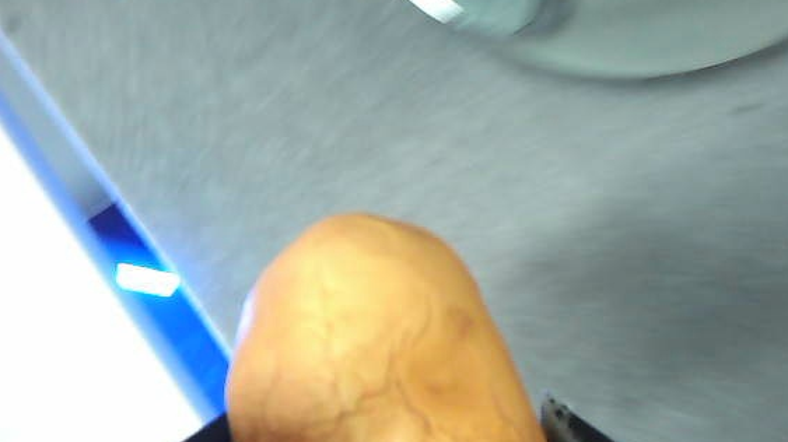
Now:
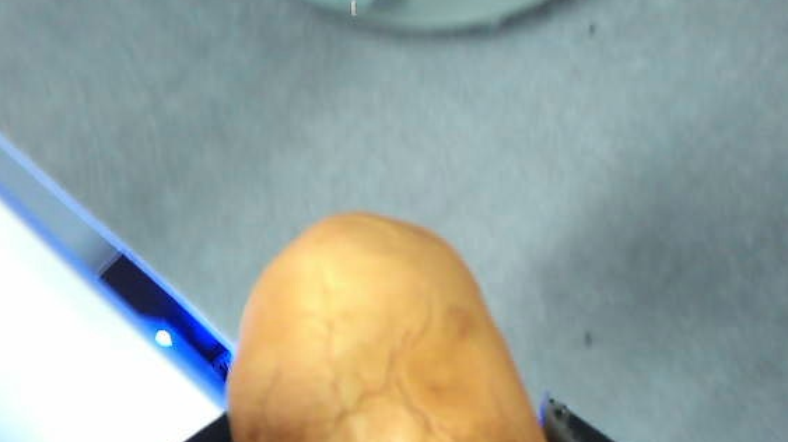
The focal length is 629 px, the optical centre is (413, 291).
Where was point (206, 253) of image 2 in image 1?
[240, 265]
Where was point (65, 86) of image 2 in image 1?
[119, 32]
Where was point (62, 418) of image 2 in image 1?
[36, 415]
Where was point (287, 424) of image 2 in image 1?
moved
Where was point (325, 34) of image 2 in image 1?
[435, 41]
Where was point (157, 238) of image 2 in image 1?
[188, 235]
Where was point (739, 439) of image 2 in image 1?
out of view
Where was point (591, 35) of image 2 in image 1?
[741, 115]
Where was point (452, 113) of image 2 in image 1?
[559, 169]
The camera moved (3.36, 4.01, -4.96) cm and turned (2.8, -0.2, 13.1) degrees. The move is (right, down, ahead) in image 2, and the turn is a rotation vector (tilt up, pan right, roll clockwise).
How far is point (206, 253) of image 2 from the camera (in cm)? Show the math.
Same point in image 1: (240, 265)
Lens distortion: small
With the camera's turn undone = (240, 265) rotated by (-2.8, 0.2, -13.1) degrees = (244, 335)
Shift in y = 335 - 253 = 82 px
Pixels from centre = 335 - 291 = 44 px
Depth = (focal length · move down - pixels from centre · move ahead) / shift = (629 · 4.01 - 44 · (-4.96)) / 82 = (2522.29 - (-218.24)) / 82 = 2740.53 / 82 = 33.4 cm
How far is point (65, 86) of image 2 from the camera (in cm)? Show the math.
Same point in image 1: (119, 32)
Lens distortion: small
With the camera's turn undone = (119, 32) rotated by (-2.8, 0.2, -13.1) degrees = (80, 139)
Shift in y = 139 - 86 = 53 px
Pixels from centre = 139 - 291 = -152 px
Depth = (focal length · move down - pixels from centre · move ahead) / shift = (629 · 4.01 - (-152) · (-4.96)) / 53 = (2522.29 - 753.92) / 53 = 1768.37 / 53 = 33.4 cm
